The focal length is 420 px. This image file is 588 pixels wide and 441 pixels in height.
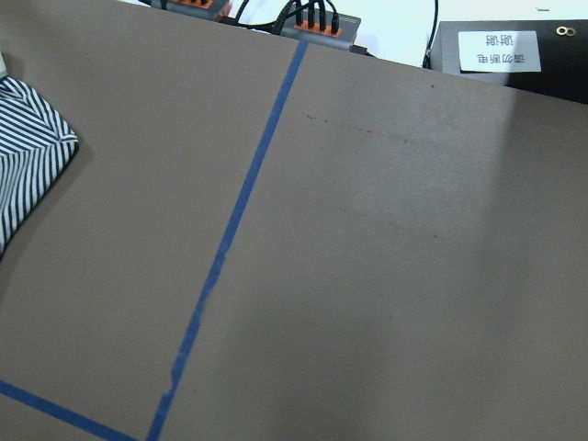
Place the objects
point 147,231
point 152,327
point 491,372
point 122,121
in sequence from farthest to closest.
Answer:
point 122,121 > point 147,231 > point 152,327 > point 491,372

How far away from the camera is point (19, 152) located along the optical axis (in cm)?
43.3

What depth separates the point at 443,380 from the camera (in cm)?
34.0

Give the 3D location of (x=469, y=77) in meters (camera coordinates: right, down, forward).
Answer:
(0.181, -0.147, 0.440)

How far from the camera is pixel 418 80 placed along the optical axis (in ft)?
1.35

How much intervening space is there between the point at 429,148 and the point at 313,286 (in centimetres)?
16.6

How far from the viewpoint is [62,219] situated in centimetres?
41.1

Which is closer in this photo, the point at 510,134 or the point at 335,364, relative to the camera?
the point at 335,364

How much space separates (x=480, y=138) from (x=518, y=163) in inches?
1.58

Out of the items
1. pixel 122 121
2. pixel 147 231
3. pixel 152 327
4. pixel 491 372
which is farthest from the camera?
pixel 122 121

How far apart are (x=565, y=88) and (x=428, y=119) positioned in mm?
154

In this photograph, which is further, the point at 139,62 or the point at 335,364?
the point at 139,62

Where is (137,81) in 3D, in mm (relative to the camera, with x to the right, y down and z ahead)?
(-164, -144, 442)

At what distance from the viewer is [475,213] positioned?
37.3 cm

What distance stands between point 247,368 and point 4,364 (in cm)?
22.1

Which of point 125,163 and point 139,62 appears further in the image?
point 139,62

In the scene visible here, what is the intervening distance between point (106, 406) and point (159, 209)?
176 millimetres

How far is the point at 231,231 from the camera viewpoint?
0.39m

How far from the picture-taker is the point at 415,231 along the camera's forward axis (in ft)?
1.23

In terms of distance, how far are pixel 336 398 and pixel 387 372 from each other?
4.6cm

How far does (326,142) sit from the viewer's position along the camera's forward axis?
1.324 ft

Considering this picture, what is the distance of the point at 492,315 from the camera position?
1.146 feet

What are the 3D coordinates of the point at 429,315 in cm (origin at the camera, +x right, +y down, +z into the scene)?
(11.2, 8.0, 35.4)
